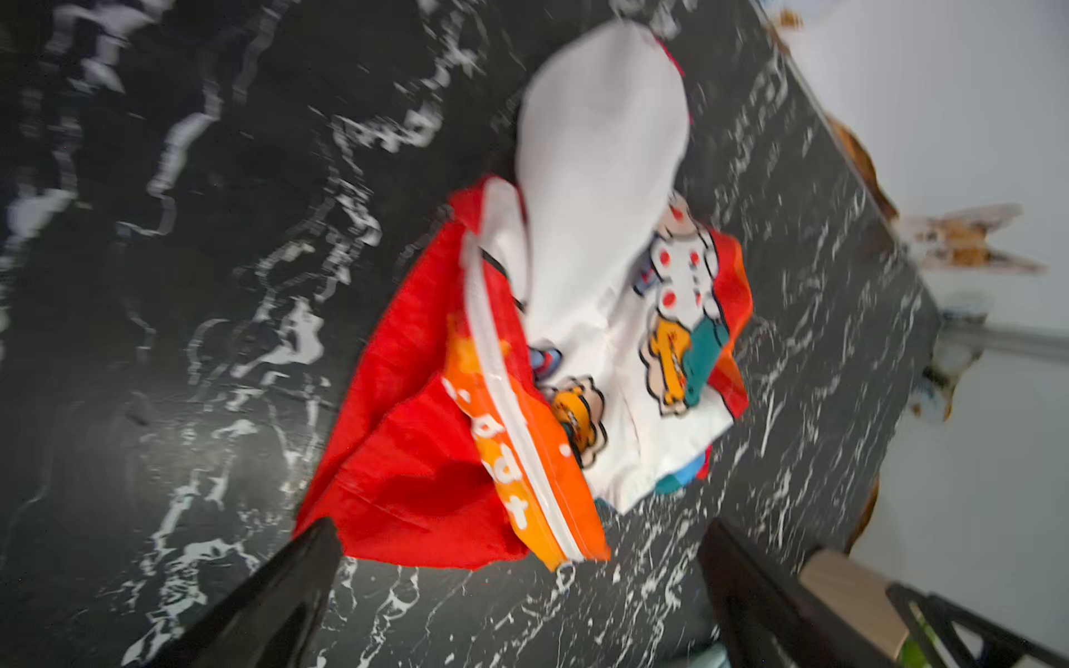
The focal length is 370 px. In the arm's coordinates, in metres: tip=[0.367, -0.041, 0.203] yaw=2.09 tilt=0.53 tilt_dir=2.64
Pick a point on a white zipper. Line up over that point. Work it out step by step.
White zipper: at (476, 300)
Going straight down, the gripper lands at: (403, 352)
Offset right in the picture ≈ 0.035 m
Offset up in the picture ≈ 0.040 m
Picture right, in the arm's axes = (cos(yaw), sin(yaw)) = (cos(2.09), sin(2.09)) = (-0.496, 0.868)
Picture up, in the arm's axes = (-sin(yaw), cos(yaw)) = (-0.868, -0.496)
Move = offset right × picture right + offset up × picture up = 0.035 × (-0.496, 0.868) + 0.040 × (-0.868, -0.496) = (-0.052, 0.011) m
Goal = tip + move = (0.367, -0.041) + (-0.052, 0.011) = (0.315, -0.030) m
Distance to move = √((-0.052)² + 0.011²) = 0.053 m
Lined up to begin with (within 0.02 m)? 0.053 ≥ 0.02, so no
